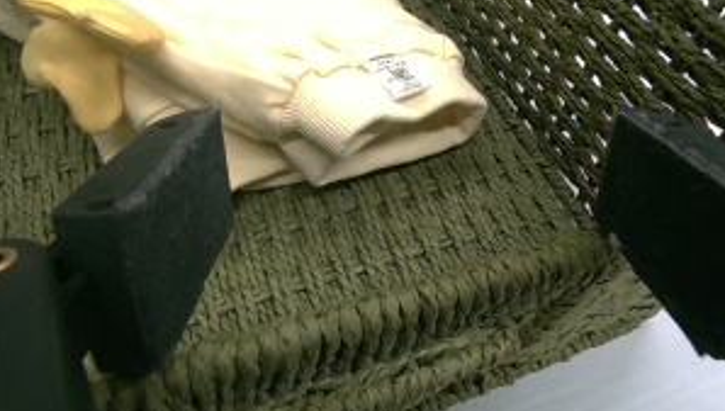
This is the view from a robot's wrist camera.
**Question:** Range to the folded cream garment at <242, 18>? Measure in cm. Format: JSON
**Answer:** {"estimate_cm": 20.4}

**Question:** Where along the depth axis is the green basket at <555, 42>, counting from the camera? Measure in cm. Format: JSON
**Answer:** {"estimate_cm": 21.8}

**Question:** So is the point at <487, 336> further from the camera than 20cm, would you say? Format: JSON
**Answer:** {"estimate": false}

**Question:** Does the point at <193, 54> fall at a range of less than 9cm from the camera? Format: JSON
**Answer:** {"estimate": false}

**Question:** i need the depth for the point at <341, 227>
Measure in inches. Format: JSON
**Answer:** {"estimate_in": 8.5}

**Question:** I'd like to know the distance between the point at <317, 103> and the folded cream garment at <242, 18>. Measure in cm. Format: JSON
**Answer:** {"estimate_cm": 5.3}

